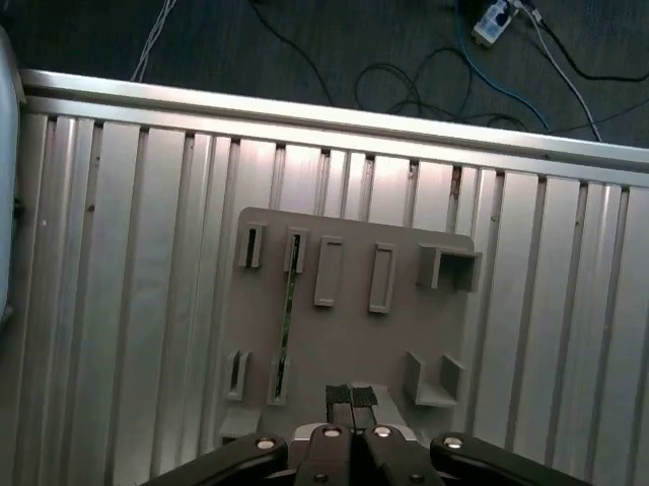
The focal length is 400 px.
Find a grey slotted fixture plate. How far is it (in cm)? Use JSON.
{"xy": [377, 316], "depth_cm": 35.1}
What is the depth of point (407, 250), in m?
0.35
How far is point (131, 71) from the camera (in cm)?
115.3
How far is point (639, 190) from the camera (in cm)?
36.6
